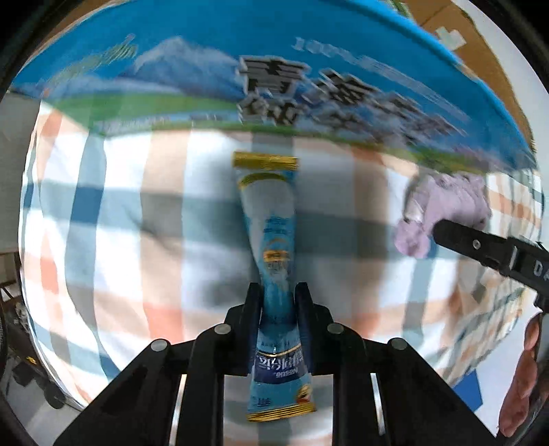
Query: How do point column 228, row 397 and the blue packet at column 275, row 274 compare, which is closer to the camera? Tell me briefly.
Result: That's the blue packet at column 275, row 274.
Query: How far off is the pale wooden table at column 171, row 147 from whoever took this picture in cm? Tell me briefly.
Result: I can't answer that: there isn't a pale wooden table in the photo.
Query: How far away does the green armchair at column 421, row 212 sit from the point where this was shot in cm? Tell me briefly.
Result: I can't see the green armchair here.
